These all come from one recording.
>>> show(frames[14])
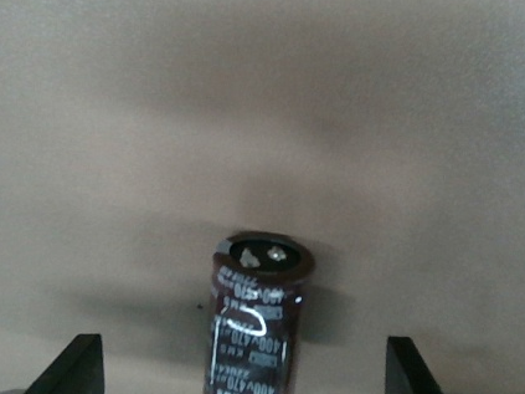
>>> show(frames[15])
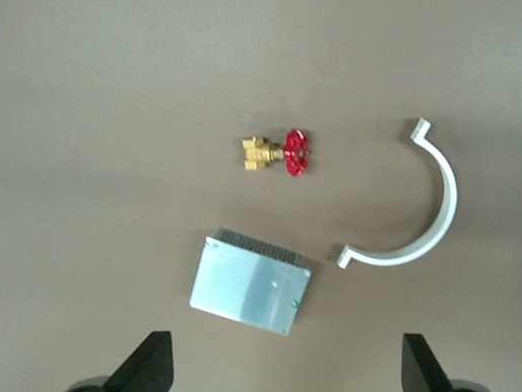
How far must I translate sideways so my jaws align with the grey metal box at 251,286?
0.06 m left
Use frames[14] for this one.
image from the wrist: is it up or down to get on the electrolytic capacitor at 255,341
up
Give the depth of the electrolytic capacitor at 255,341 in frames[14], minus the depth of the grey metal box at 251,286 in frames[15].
-0.34 m
